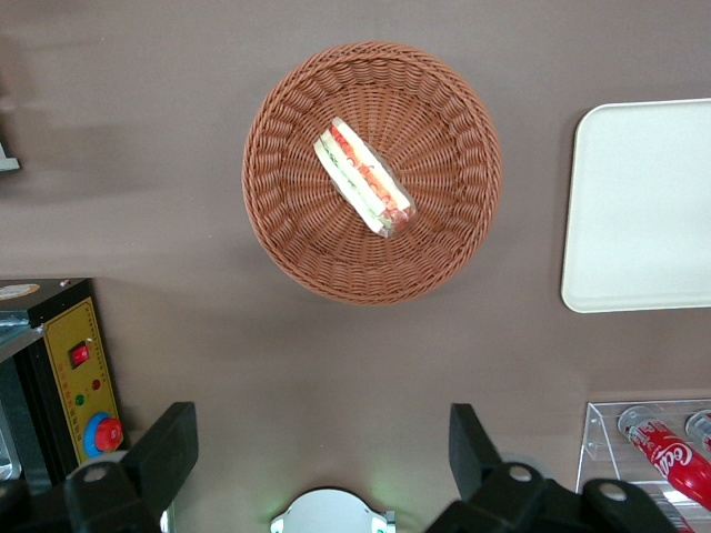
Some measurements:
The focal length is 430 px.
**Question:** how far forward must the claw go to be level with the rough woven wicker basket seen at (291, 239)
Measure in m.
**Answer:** 0.388

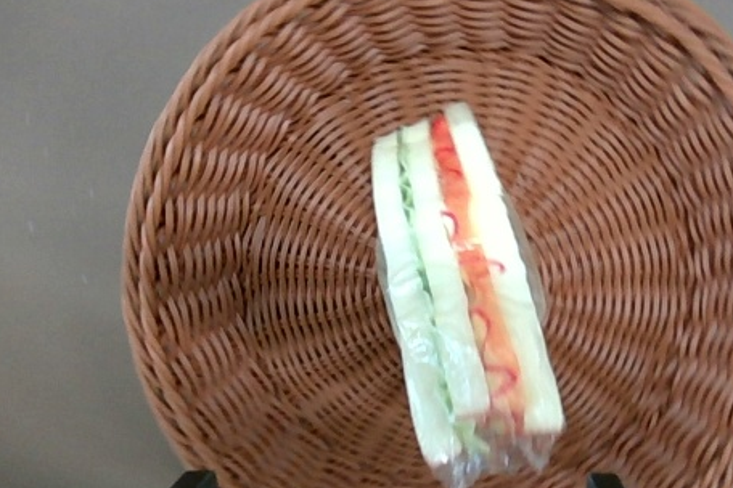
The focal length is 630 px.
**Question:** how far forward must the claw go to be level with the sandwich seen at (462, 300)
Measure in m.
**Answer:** 0.051

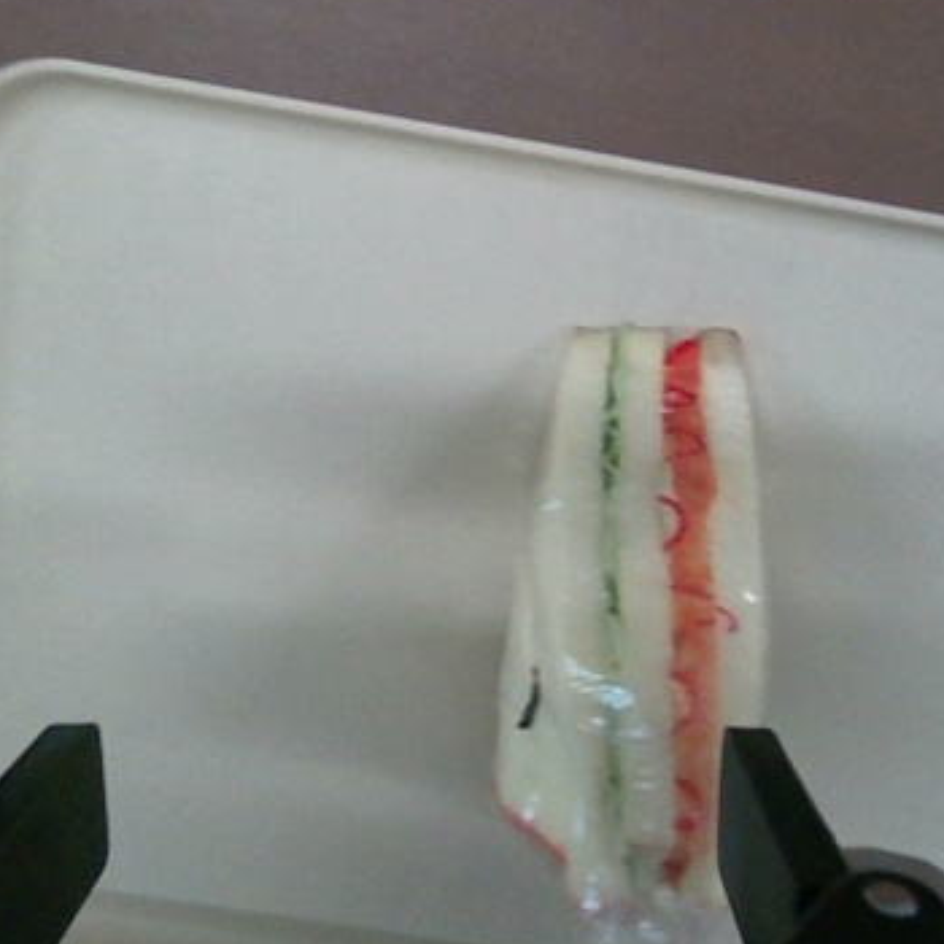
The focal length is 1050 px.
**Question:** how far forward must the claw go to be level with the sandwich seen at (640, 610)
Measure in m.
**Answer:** 0.093

